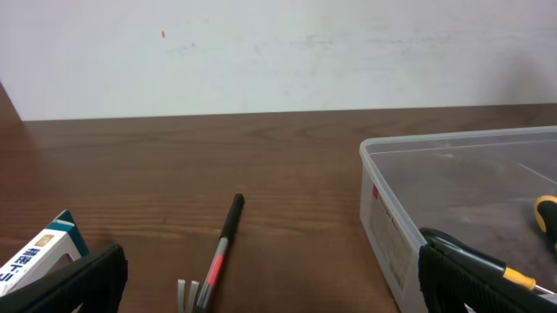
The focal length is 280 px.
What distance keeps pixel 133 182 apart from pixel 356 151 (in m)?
0.353

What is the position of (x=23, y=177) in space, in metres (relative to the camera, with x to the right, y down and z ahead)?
(-0.402, 0.032, 0.437)

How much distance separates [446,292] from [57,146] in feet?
2.102

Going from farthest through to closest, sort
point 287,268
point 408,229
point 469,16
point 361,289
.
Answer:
point 469,16 → point 287,268 → point 361,289 → point 408,229

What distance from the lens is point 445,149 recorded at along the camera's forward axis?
0.325 m

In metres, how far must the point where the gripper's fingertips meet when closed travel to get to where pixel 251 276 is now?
0.208

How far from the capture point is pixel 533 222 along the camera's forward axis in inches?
12.98

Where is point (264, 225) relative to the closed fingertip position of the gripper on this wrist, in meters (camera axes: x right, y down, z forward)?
(-0.018, 0.048, 0.244)

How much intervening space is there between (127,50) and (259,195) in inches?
15.63

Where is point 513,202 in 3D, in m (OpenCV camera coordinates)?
(0.300, 0.058, 0.359)

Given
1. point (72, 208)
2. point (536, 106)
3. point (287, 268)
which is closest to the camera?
point (287, 268)

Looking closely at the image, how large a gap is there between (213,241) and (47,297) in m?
0.271

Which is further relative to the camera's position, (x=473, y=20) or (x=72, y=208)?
(x=473, y=20)

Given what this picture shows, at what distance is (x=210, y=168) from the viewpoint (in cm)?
44.5

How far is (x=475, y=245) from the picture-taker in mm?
305

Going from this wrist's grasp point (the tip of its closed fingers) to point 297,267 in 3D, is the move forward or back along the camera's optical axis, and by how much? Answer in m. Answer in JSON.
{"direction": "forward", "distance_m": 0.195}

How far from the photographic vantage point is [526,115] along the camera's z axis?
557 millimetres

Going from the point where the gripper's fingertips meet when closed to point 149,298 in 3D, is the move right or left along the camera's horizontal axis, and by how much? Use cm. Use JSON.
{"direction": "left", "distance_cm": 12.3}

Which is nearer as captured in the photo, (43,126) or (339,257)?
(339,257)

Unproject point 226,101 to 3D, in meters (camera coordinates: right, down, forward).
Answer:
(-0.112, -0.117, 0.590)

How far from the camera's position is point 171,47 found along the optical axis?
532mm

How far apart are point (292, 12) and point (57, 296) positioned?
52.8cm

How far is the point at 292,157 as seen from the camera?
0.462 meters

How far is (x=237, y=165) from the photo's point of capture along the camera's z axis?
17.61 inches

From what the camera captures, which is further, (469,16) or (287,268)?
(469,16)

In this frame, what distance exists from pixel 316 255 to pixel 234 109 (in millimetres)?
387

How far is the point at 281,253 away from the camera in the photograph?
12.00 inches
